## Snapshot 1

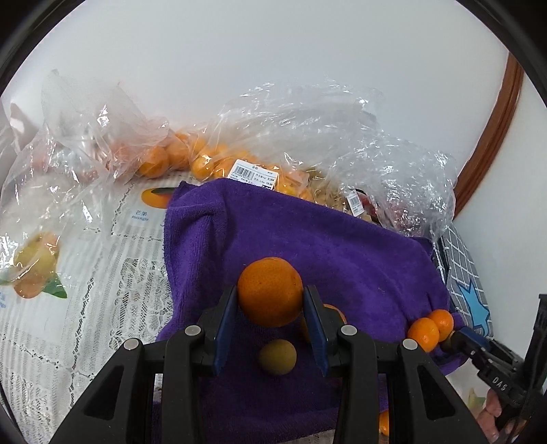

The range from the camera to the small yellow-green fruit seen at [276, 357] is 10.9 cm.
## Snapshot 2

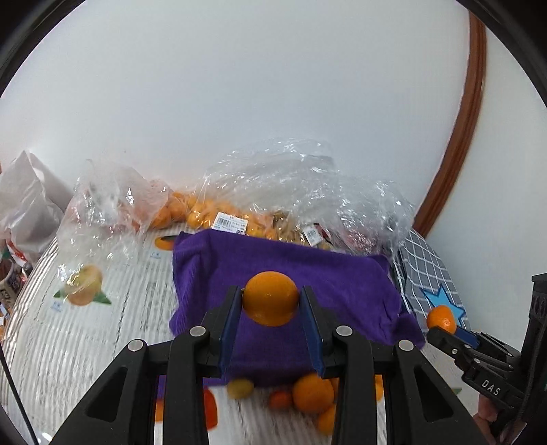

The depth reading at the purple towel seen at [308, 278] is 33.3 cm.
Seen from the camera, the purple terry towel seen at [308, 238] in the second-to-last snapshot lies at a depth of 23.2 cm.
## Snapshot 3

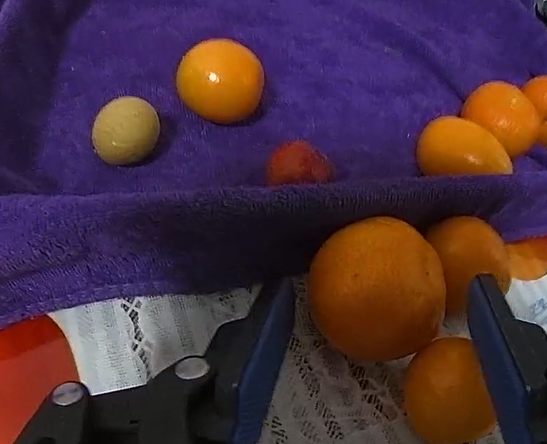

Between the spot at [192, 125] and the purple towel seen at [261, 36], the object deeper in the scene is the purple towel seen at [261, 36].
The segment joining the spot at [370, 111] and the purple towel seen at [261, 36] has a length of 7.2 cm.
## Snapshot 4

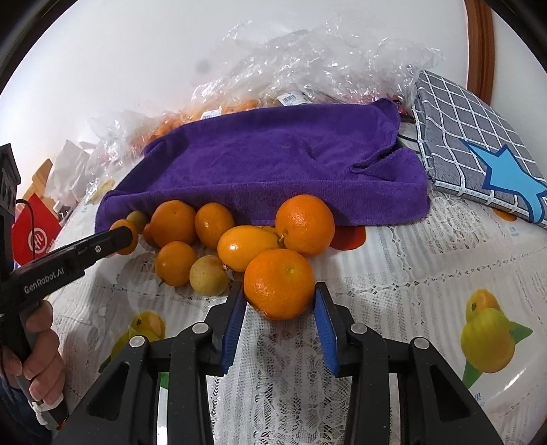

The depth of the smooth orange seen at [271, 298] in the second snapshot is 11.2 cm.
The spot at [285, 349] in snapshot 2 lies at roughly 21.3 cm from the camera.
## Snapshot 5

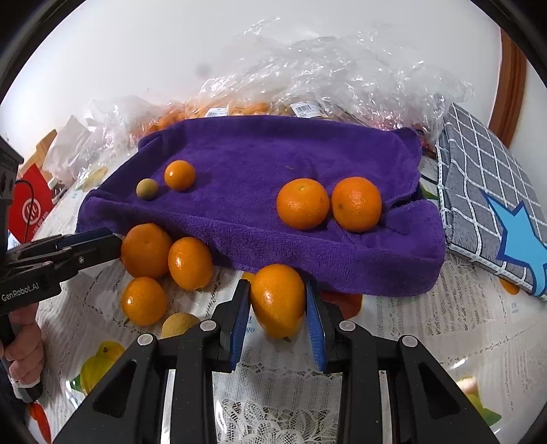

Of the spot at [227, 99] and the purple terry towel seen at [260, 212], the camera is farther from the spot at [227, 99].
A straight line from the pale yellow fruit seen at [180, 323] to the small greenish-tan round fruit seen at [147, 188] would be 15.7 cm long.
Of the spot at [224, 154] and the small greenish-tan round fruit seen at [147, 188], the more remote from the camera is the spot at [224, 154].
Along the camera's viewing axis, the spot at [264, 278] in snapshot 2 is 11.9 cm out.
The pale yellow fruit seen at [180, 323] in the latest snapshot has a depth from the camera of 10.0 cm.
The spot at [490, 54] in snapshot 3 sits 26.5 cm from the camera.
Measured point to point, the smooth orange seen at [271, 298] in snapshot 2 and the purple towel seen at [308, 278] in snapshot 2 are 23.1 cm apart.
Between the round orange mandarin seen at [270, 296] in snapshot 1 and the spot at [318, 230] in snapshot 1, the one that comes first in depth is the round orange mandarin seen at [270, 296] in snapshot 1.
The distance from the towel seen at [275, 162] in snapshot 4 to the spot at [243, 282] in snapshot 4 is 15.7 cm.
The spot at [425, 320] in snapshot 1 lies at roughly 16.3 cm from the camera.
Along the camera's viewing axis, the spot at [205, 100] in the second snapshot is 32.2 cm out.
